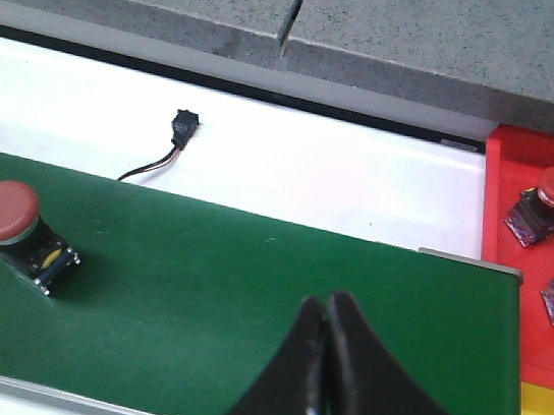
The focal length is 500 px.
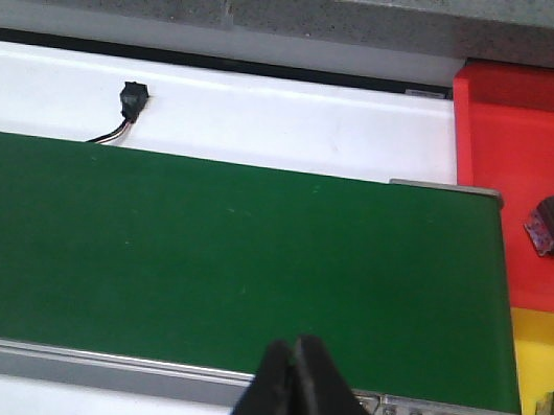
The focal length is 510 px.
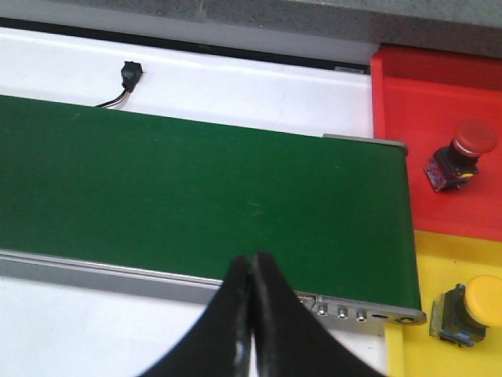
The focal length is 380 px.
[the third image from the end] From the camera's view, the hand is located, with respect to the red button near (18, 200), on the right.
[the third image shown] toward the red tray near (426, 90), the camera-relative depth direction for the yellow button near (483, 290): farther
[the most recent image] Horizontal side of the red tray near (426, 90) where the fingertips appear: left
